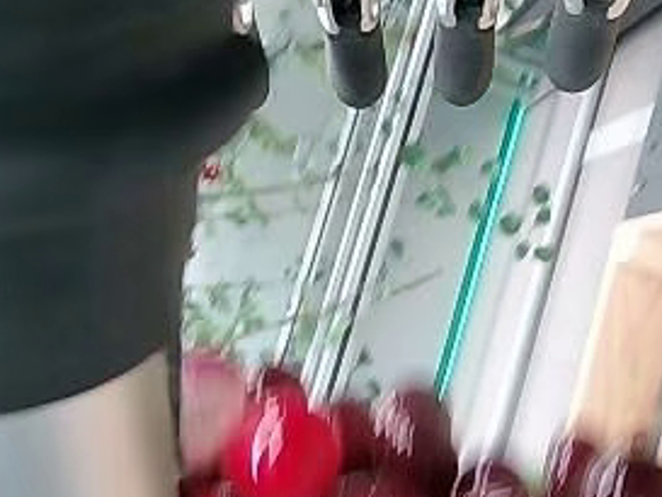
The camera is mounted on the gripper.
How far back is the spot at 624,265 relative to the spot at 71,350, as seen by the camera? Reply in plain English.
Measured from the camera, the spot at 624,265 sits behind the spot at 71,350 by 0.474 metres.

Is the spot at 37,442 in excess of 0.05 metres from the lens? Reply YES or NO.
YES.

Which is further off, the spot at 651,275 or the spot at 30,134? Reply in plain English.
Out of the spot at 651,275 and the spot at 30,134, the one further from the camera is the spot at 651,275.

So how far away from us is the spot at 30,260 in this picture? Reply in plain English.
The spot at 30,260 is at a depth of 0.060 metres.

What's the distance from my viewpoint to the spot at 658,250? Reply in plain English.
The estimated depth of the spot at 658,250 from the camera is 0.543 metres.

